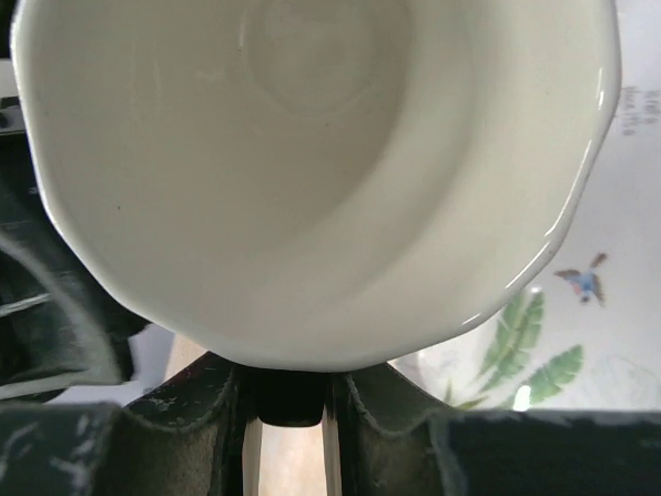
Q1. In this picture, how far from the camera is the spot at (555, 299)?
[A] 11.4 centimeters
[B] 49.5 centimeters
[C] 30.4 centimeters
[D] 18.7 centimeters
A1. C

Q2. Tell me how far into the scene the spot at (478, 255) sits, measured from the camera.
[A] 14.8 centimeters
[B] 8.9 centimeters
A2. B

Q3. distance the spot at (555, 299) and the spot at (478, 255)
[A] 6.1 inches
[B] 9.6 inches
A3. B

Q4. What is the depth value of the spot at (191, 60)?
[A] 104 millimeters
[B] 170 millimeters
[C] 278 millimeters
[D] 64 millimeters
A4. A

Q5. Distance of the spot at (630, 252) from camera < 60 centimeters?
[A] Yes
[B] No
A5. A

